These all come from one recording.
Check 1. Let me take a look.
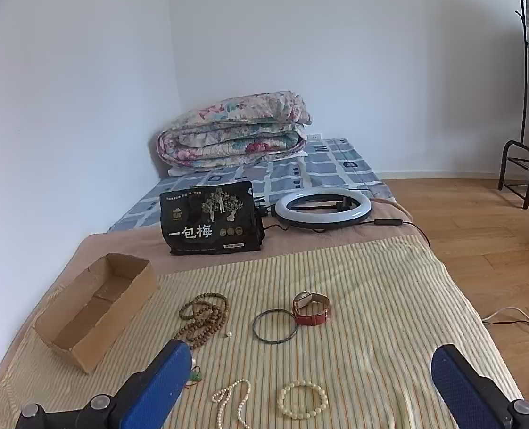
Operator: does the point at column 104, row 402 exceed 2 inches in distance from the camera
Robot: Yes
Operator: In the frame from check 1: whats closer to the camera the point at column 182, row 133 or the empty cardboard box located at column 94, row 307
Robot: Looks like the empty cardboard box located at column 94, row 307.
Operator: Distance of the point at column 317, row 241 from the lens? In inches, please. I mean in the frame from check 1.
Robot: 25.2 inches from the camera.
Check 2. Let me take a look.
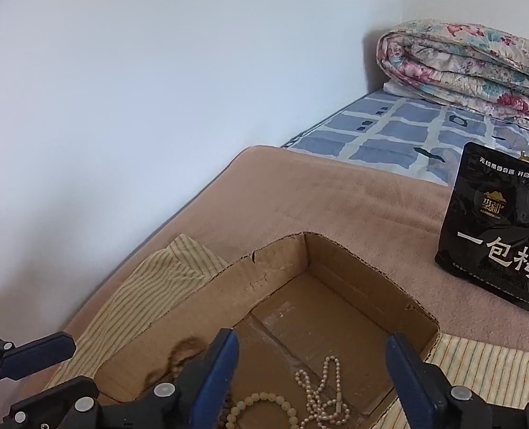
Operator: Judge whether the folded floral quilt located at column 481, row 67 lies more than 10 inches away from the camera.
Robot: Yes
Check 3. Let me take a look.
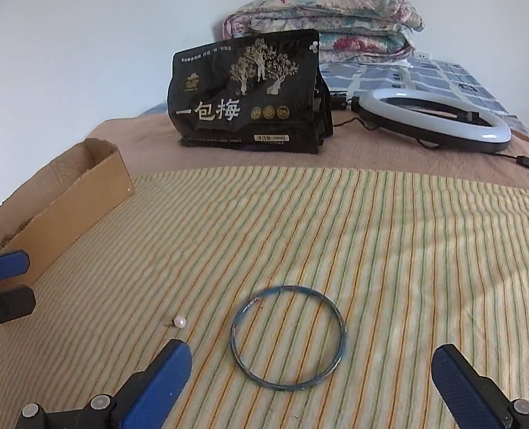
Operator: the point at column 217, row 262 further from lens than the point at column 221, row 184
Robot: No
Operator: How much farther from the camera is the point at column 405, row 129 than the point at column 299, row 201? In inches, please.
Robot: 2.6 inches.
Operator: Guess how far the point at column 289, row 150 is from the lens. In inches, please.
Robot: It's roughly 14.1 inches from the lens.
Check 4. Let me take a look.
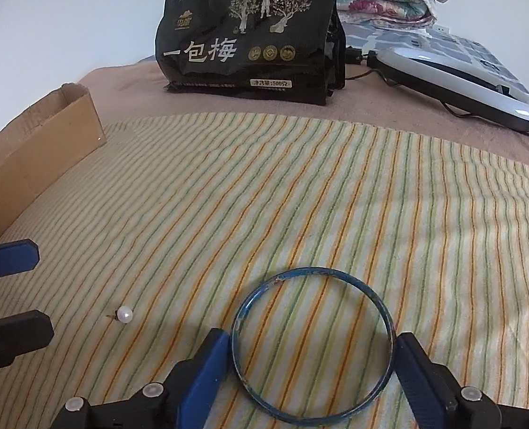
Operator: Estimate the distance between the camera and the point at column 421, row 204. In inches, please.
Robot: Depth: 6.1 inches.
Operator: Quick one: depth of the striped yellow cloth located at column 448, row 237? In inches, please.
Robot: Around 5.3 inches.
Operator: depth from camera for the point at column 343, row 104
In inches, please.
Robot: It's roughly 10.7 inches from the lens.
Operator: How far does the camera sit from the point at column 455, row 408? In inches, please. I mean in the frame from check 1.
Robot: Around 2.5 inches.
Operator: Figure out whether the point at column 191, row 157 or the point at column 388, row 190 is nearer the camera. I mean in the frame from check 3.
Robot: The closer one is the point at column 388, row 190.
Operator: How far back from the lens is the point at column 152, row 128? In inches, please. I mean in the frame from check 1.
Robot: Depth: 55.2 inches.
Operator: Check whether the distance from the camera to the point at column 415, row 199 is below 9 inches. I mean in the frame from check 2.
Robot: No
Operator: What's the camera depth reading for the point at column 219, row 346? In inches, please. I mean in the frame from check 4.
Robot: It's 4.0 inches away.
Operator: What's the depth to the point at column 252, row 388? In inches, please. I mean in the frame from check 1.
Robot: Maybe 13.0 inches.
